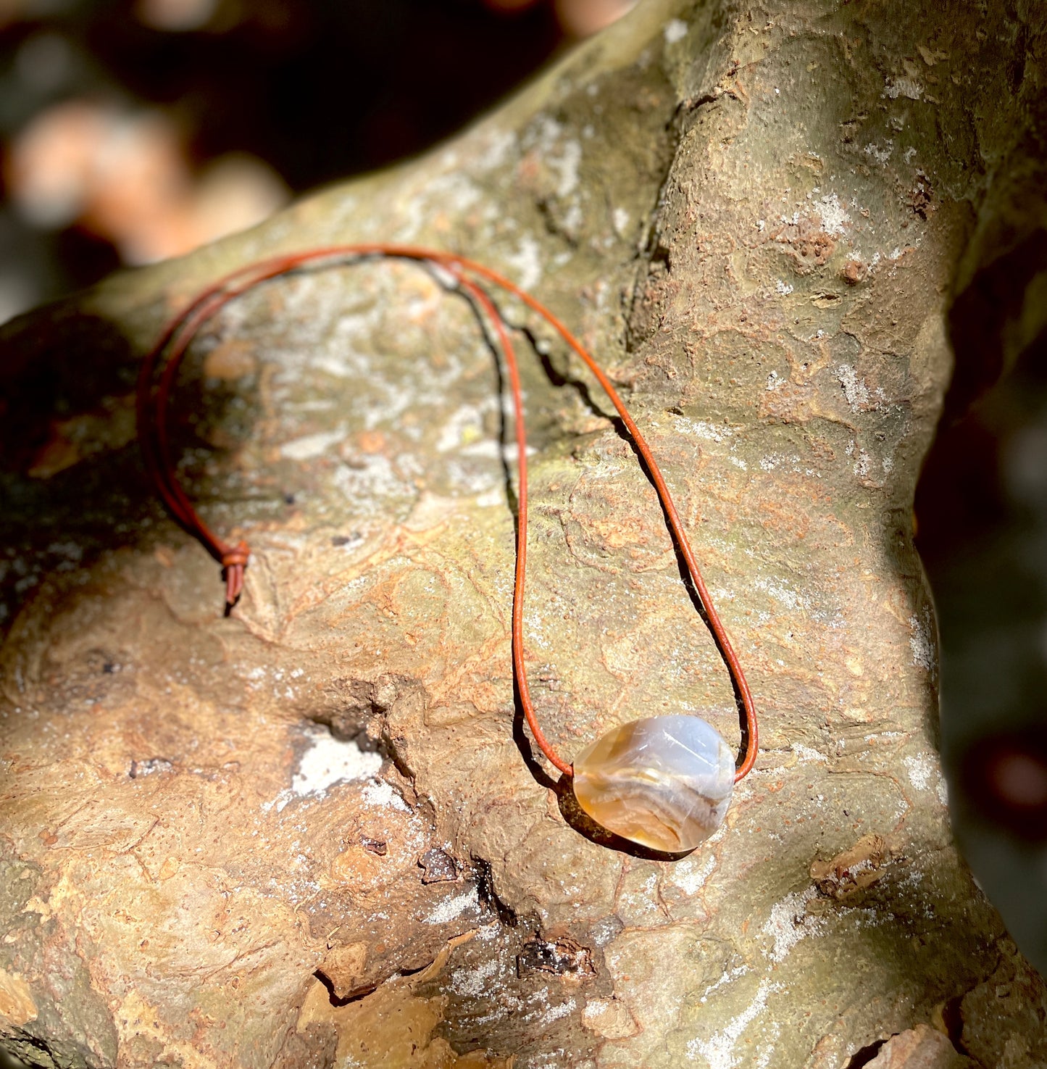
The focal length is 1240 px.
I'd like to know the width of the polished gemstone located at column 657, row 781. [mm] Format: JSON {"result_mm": 27}
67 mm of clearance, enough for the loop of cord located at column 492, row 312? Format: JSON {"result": false}
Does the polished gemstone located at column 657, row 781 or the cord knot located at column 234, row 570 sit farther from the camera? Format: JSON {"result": "cord knot"}
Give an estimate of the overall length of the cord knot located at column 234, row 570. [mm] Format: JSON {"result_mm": 13}
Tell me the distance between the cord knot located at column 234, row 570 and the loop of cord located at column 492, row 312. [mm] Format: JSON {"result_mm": 83}
